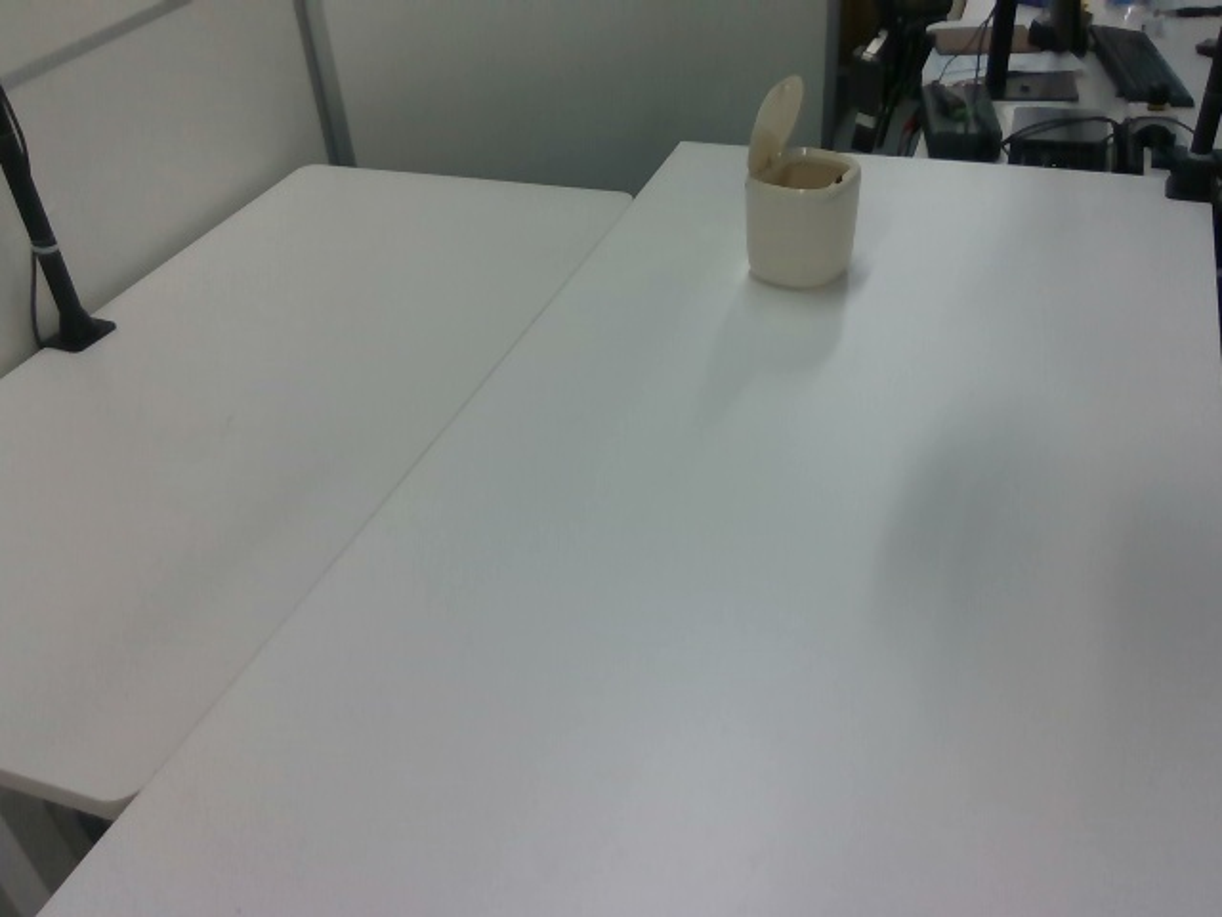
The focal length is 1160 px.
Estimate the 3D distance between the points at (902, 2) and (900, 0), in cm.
0.2
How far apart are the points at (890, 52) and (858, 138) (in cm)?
8.6
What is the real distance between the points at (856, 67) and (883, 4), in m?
0.05
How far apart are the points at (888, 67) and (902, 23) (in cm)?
3.8
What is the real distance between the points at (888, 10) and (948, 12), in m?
0.05
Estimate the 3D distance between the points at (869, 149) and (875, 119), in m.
0.03
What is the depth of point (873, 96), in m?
1.00
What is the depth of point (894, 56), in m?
1.00
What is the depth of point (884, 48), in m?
0.99
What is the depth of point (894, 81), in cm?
101.6
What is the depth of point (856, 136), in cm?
105.7
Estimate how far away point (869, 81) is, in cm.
99.3
